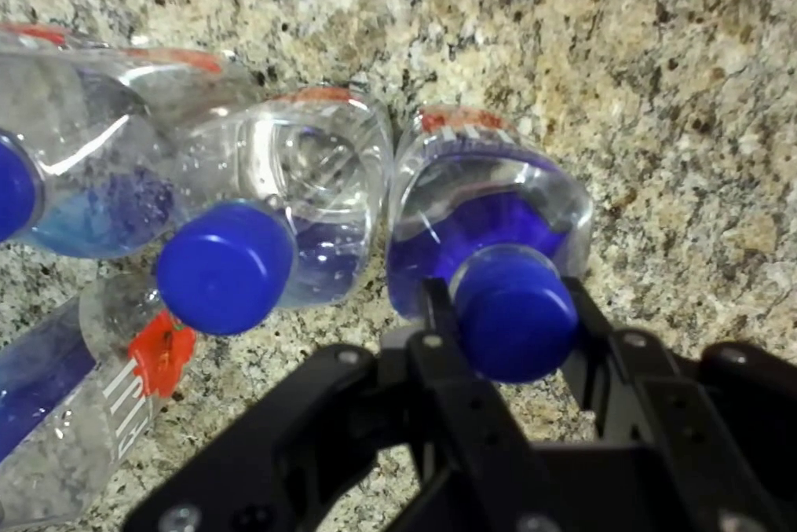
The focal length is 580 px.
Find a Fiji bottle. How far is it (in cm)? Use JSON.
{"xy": [53, 173], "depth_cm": 16.1}
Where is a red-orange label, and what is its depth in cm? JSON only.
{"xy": [161, 350], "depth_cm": 29.4}
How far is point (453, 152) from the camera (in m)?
0.18
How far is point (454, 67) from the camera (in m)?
0.29
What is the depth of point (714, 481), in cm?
7.7
